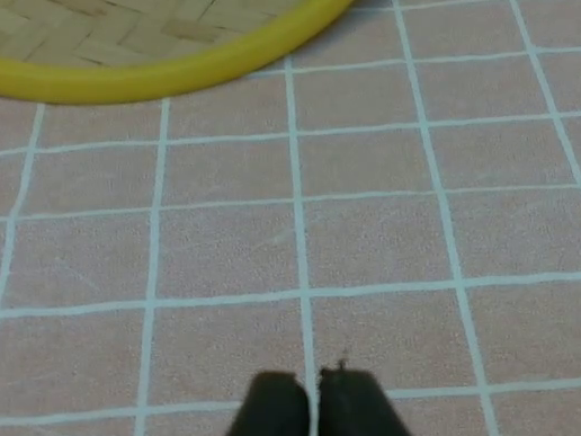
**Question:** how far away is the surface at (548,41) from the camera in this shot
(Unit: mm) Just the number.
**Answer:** 396

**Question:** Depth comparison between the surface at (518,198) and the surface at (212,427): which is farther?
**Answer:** surface at (518,198)

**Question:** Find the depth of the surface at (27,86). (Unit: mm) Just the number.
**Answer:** 375

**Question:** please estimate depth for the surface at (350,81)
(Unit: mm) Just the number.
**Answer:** 383

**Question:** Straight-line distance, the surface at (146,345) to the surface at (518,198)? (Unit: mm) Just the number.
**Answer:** 129

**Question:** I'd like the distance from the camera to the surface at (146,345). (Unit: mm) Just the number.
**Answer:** 295

